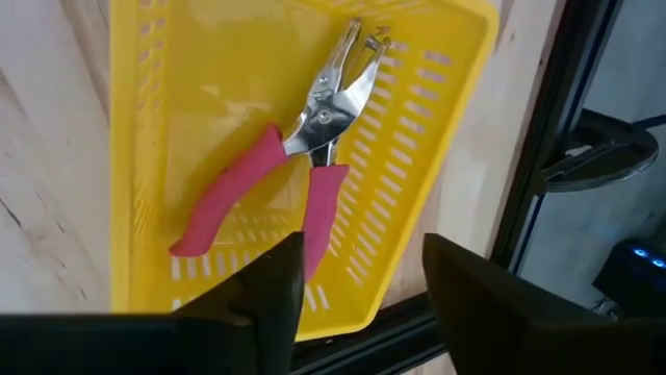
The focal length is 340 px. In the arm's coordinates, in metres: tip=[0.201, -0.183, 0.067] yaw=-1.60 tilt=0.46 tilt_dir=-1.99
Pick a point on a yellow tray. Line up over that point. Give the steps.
Yellow tray: at (417, 156)
Going straight down, the gripper lands at: (317, 186)
Gap right in the image ≈ 0.042 m
Gap up in the image ≈ 0.010 m
Image right, in the arm's axes = (cos(yaw), sin(yaw)) = (cos(-1.60), sin(-1.60)) = (-0.029, -1.000)
Image up, in the arm's axes = (-sin(yaw), cos(yaw)) = (1.000, -0.029)
Move = gap right × image right + gap up × image up = 0.042 × (-0.029, -1.000) + 0.010 × (1.000, -0.029) = (0.009, -0.042) m
New position = tip + move = (0.201, -0.183) + (0.009, -0.042) = (0.210, -0.225) m
Length of the move = √(0.009² + (-0.042)²) = 0.043 m
Already lined up (within 0.02 m)? 0.043 ≥ 0.02, so no
